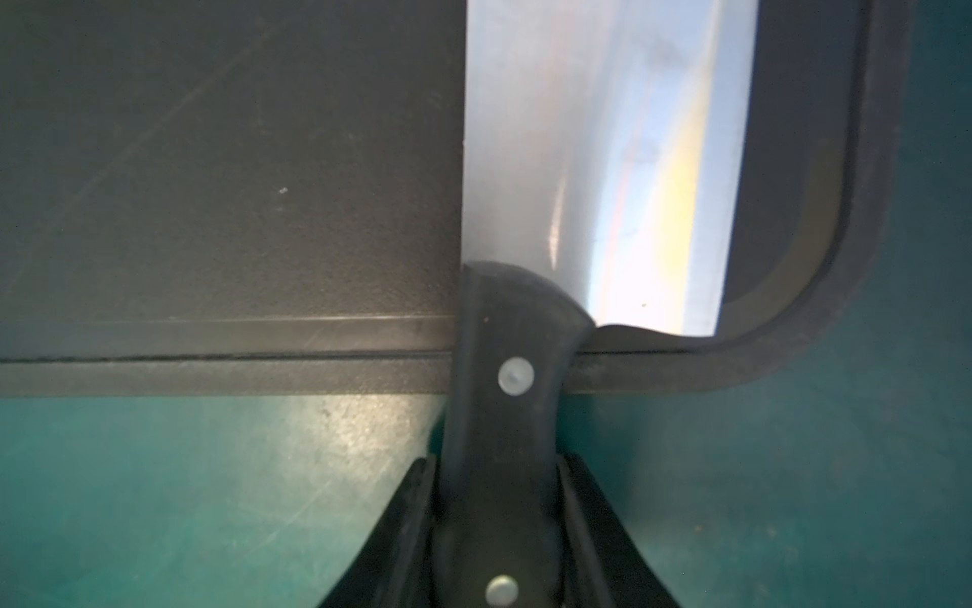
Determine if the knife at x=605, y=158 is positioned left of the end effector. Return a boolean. false
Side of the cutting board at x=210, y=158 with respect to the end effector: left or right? left
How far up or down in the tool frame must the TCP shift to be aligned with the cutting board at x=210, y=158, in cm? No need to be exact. 8 centimeters up
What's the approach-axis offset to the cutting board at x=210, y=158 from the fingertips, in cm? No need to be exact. 3 centimeters
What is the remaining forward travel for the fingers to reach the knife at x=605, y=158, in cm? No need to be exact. 2 centimeters
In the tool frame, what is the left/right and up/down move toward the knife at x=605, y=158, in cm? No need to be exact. 2 centimeters right, 8 centimeters up
